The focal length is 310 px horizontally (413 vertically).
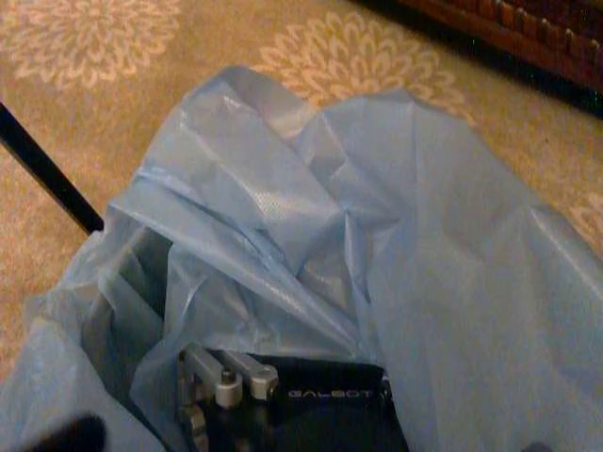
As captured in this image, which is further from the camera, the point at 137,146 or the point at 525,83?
the point at 525,83

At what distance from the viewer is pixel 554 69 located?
55.3 centimetres

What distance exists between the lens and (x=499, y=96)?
63.6 centimetres

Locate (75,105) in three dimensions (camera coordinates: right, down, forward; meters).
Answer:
(-0.397, -0.159, 0.520)

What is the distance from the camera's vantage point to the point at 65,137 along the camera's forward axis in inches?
19.36

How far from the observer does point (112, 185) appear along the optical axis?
46.7cm

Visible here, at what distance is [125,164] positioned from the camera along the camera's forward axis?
1.593 ft

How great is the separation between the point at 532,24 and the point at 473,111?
5.30 inches

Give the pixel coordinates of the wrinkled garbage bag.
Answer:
(377, 235)

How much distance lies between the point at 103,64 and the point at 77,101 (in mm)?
77

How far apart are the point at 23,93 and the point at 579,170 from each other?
3.311ft

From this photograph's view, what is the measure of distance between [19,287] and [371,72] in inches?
25.10

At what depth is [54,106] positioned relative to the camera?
51.3cm

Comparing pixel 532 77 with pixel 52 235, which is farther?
pixel 532 77

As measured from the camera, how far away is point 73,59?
0.559 metres

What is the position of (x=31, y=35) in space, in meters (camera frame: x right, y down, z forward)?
(-0.515, -0.272, 0.568)

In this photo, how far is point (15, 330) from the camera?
1.225 ft

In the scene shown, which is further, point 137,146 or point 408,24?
point 408,24
